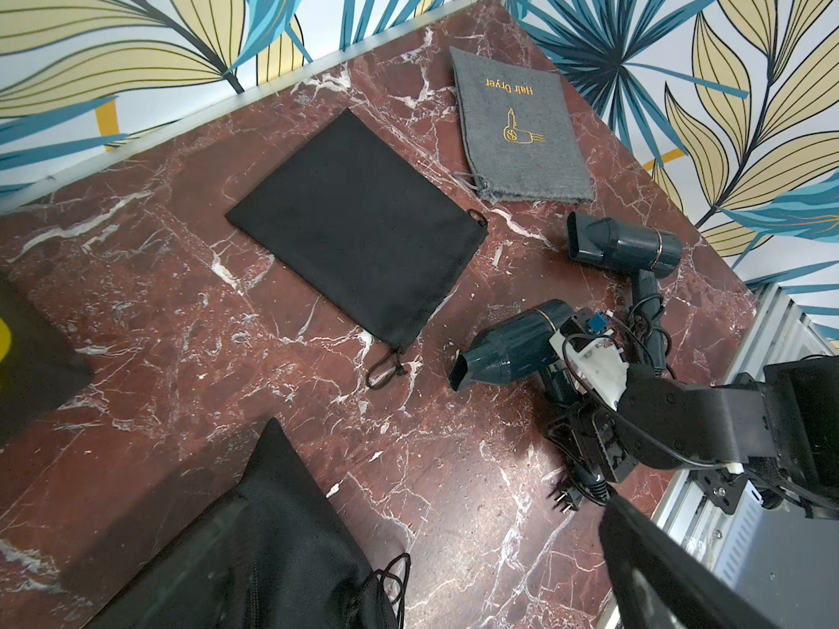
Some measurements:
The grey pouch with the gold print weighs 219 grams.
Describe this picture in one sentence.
A robot arm reaches over a reddish-brown marbled table holding two dark teal hair dryers and several drawstring pouches.
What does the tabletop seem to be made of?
It looks like reddish-brown marble, or a surface made to look like it.
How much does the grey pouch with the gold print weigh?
The grey pouch weighs 219 grams.
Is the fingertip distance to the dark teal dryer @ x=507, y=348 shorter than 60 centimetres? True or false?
True
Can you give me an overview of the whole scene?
A reddish-brown marbled table stands against walls covered in a blue and yellow leaf pattern. Two hair dryers with bundled cords lie on the right near a black robot arm, and a grey pouch and black drawstring bags are spread over the rest of the table. Dark, blurry gripper parts show at the bottom edge.
